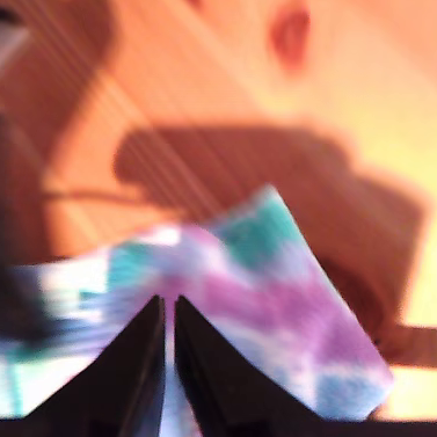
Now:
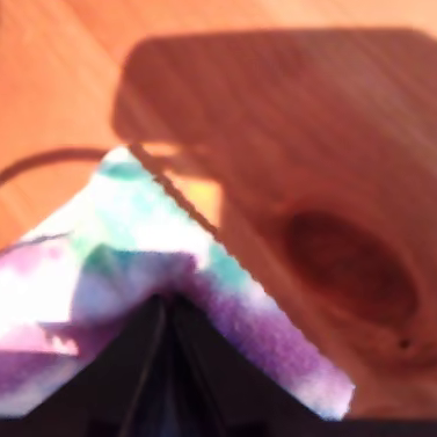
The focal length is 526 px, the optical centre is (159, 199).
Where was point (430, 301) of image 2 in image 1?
[391, 315]
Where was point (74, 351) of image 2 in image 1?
hidden
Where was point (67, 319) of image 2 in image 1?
hidden
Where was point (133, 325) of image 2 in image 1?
on the gripper
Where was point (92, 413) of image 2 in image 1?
on the gripper
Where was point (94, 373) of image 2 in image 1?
on the gripper
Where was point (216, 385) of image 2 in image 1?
on the gripper
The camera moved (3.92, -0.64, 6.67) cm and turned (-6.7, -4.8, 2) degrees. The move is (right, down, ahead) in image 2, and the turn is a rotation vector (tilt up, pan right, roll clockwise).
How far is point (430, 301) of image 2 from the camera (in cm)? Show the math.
Match in image 1: (391, 315)
Lens distortion: small
Corrected for the turn = (391, 315) rotated by (6.7, 4.8, -2) degrees = (444, 246)
Disparity in y = 246 − 301 = -55 px
Pixels from centre = 246 − 199 = 47 px
Depth = (focal length × move down − pixels from centre × move ahead) ÷ disparity = (526 × (-0.64) − 47 × 6.67) ÷ (-55) = (-336.64 − 313.49) ÷ (-55) = -650.13 ÷ (-55) = 11.8 cm
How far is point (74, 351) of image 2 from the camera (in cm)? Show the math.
Match in image 1: hidden, so can't triangulate
Depth ≈ 13.8 cm
